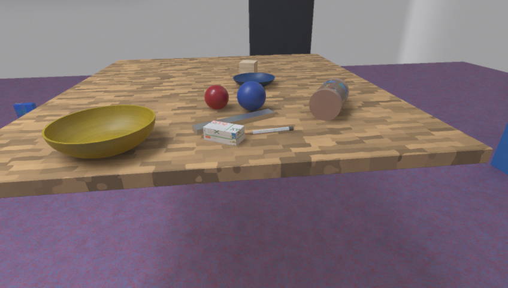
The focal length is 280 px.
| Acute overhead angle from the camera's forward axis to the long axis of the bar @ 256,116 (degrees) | 60 |
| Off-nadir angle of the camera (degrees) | 63 |
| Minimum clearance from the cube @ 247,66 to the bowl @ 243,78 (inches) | 0.9 |
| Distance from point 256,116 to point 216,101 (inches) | 4.2 |
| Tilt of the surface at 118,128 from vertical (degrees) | 58 |
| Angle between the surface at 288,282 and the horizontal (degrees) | 0 |
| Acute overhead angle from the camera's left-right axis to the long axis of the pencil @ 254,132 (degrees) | 13 |
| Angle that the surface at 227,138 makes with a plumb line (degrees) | 0 |
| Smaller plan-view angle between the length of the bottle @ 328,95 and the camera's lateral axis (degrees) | 65 |
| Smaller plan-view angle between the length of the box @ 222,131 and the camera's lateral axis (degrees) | 25 |
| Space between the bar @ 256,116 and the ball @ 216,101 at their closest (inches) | 2.5 |
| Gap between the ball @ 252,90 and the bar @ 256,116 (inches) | 0.5 |
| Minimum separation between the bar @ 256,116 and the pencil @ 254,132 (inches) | 1.9 |
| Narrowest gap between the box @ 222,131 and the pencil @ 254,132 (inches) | 0.4 |
